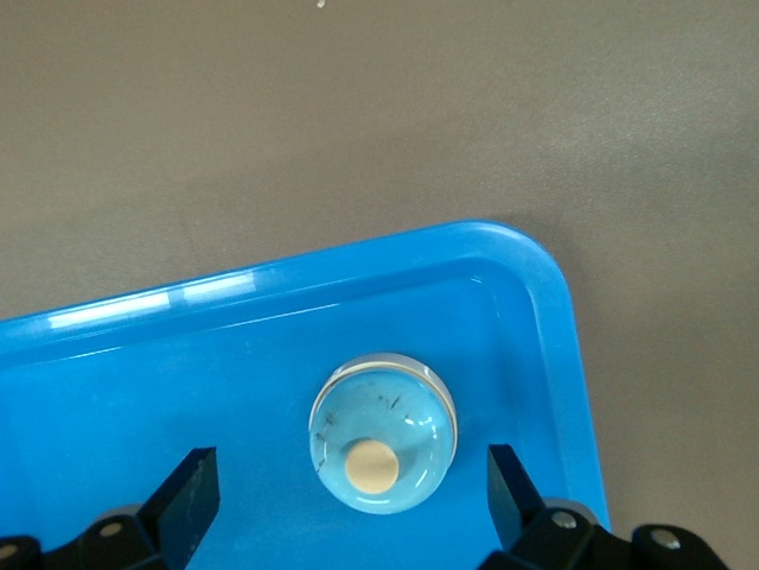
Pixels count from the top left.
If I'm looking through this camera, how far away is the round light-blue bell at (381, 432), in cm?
16.9

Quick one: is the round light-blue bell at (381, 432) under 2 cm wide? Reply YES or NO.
NO

